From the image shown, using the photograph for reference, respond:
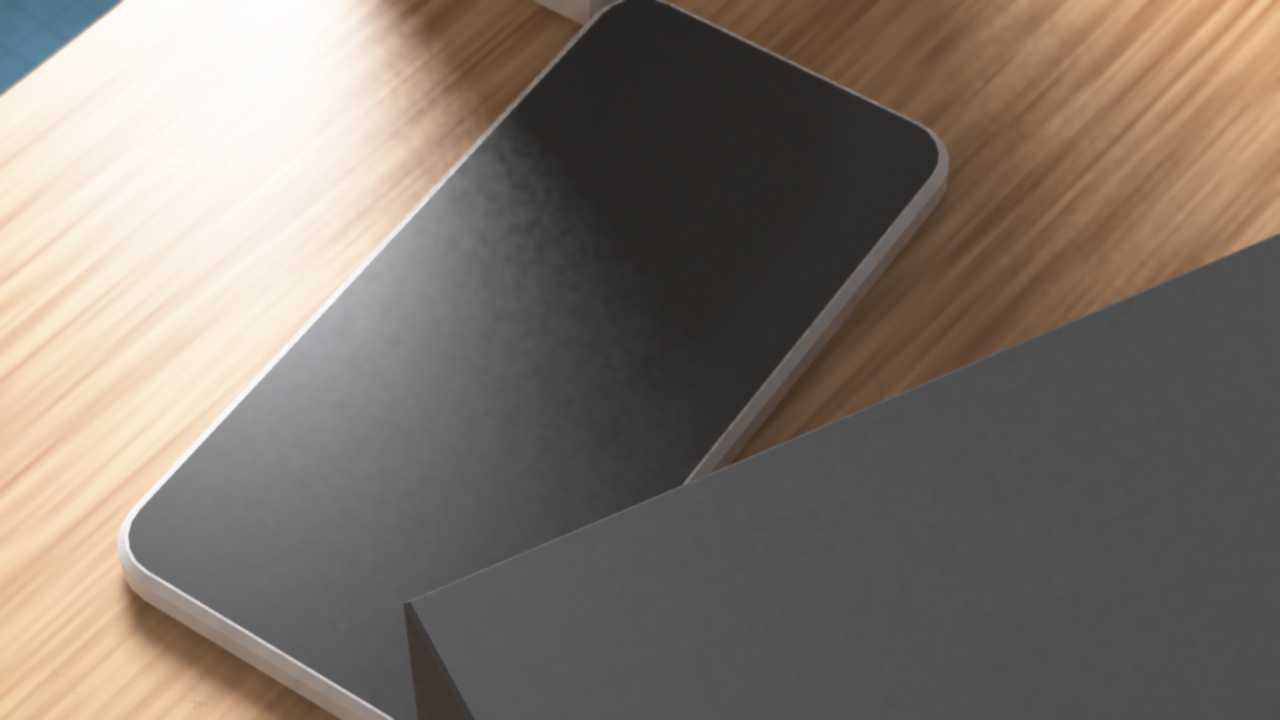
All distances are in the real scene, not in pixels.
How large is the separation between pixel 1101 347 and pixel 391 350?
0.138 meters

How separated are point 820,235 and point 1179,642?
0.148 meters

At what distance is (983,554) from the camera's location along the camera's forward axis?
1.368ft

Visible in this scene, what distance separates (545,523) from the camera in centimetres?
49.9

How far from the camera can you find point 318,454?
0.508 metres

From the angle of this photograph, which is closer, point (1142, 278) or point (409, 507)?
point (409, 507)

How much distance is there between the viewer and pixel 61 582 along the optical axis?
502 millimetres

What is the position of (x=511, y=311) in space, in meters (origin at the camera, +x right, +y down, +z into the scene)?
(-0.023, -0.009, 0.526)

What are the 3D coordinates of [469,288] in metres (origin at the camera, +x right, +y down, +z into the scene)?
(-0.030, -0.013, 0.529)

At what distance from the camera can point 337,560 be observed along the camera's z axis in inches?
19.48

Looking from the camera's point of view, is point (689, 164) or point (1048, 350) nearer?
point (1048, 350)

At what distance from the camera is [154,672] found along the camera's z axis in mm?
491

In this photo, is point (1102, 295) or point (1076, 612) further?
point (1102, 295)

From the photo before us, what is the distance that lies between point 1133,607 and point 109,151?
0.235 meters

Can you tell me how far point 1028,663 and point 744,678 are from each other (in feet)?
0.127

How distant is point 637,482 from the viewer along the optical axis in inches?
19.84

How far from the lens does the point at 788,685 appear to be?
0.404 metres

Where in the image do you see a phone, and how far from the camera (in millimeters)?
(535, 346), 521 millimeters
